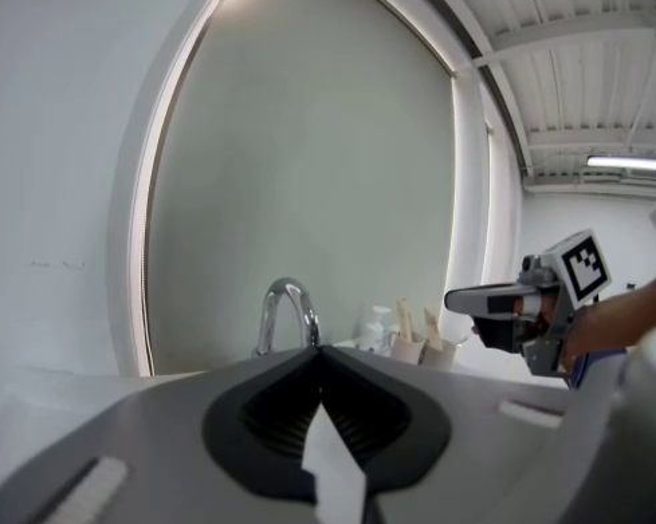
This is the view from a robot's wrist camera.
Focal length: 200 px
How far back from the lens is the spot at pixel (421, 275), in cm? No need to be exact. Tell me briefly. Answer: I'd estimate 102 centimetres.
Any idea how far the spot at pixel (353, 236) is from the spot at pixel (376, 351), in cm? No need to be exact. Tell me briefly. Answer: It's about 37 centimetres.
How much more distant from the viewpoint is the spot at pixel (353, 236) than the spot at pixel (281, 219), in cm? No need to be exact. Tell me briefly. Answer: Roughly 17 centimetres.
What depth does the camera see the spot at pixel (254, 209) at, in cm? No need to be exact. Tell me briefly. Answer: I'd say 47 centimetres.
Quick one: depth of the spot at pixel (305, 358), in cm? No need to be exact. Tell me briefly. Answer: Somewhere near 10 centimetres.
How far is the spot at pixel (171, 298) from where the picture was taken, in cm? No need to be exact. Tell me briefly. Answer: Depth: 38 centimetres.
